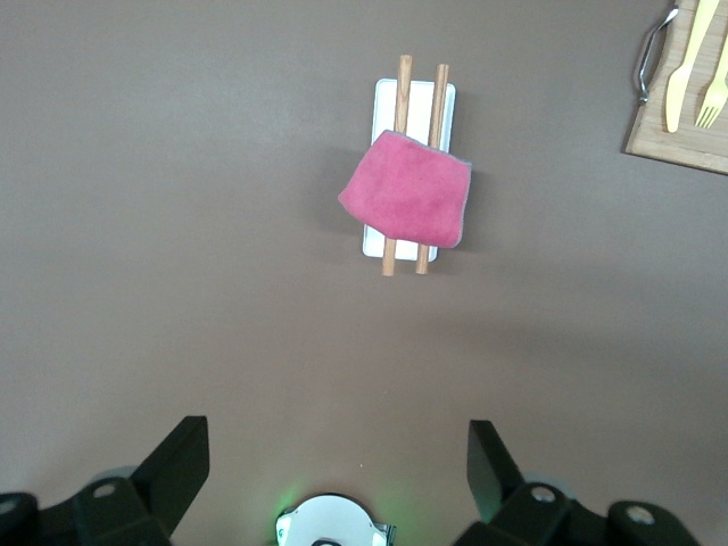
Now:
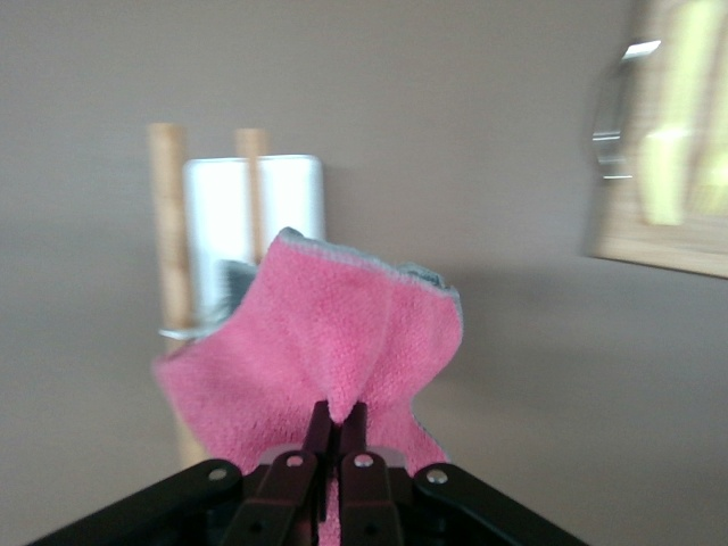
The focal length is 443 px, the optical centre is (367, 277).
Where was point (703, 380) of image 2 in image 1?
[689, 237]
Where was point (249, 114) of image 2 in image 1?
[416, 50]
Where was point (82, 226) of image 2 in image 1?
[304, 119]
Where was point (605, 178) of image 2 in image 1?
[643, 100]
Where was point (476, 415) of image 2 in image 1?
[541, 252]
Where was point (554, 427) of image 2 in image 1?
[590, 262]
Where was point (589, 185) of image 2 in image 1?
[632, 105]
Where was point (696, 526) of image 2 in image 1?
[672, 330]
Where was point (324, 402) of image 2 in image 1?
moved
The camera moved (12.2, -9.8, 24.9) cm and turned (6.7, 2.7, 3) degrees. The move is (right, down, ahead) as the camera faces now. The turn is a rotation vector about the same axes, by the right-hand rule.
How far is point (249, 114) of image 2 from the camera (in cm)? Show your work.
In image 1: (416, 50)
Lens distortion: small
Corrected for the turn = (416, 50) rotated by (-6.7, -2.7, -3) degrees = (383, 111)
Parallax in x = 383 - 249 = 134 px
Pixels from centre = 383 - 367 = 16 px
Depth = (focal length * move right - pixels from centre * move ahead) / parallax = (443 * 12.2 - 16 * 24.9) / 134 = (5404.6 - 398.4) / 134 = 5006.2 / 134 = 37.4 cm
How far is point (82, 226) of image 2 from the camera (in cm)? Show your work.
In image 1: (304, 119)
Lens distortion: small
Corrected for the turn = (304, 119) rotated by (-6.7, -2.7, -3) degrees = (278, 178)
Parallax in x = 278 - 82 = 196 px
Pixels from centre = 278 - 367 = -89 px
Depth = (focal length * move right - pixels from centre * move ahead) / parallax = (443 * 12.2 - (-89) * 24.9) / 196 = (5404.6 - (-2216.1)) / 196 = 7620.7 / 196 = 38.9 cm
